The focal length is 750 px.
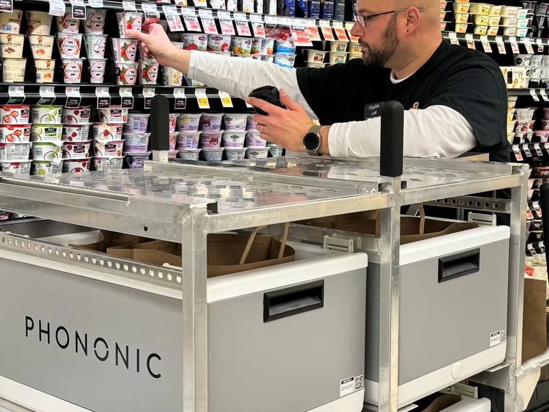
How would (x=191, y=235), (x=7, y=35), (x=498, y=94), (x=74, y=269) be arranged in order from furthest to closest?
(x=7, y=35)
(x=498, y=94)
(x=74, y=269)
(x=191, y=235)

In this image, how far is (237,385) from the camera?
105 centimetres

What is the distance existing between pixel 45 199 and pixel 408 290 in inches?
24.2

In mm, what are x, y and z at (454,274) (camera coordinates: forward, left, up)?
(1374, -329, -126)

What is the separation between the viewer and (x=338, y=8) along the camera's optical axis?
11.5ft

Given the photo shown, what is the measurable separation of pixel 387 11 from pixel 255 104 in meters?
0.66

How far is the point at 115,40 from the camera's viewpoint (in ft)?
9.41

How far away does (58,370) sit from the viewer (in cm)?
123

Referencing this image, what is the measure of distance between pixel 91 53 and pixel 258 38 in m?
0.76

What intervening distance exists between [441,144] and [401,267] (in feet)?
2.09

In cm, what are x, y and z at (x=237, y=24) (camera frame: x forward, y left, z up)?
(310, 15, 74)

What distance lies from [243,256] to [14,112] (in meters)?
1.79

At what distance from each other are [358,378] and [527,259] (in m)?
2.95

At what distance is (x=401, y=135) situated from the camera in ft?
4.06

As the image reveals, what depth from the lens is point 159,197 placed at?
1022mm

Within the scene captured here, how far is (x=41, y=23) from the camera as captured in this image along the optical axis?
2.74 metres

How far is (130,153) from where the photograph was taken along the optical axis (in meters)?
3.06

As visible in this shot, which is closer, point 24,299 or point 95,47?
point 24,299

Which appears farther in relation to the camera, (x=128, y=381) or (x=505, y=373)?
(x=505, y=373)

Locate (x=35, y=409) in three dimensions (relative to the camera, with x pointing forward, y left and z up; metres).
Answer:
(1.27, 0.40, -0.34)

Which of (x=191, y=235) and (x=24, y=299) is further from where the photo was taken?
(x=24, y=299)

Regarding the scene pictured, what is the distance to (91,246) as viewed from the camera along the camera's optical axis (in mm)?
1366

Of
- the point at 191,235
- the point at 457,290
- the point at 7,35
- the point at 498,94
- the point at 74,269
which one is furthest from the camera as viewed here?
the point at 7,35
